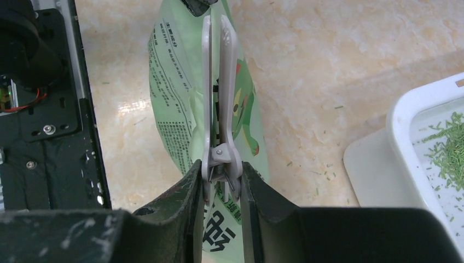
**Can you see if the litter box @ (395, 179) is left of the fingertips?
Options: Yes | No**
No

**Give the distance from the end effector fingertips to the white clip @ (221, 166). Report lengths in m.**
0.015 m

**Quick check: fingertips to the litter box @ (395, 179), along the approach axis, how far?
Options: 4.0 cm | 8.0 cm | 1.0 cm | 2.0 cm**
4.0 cm

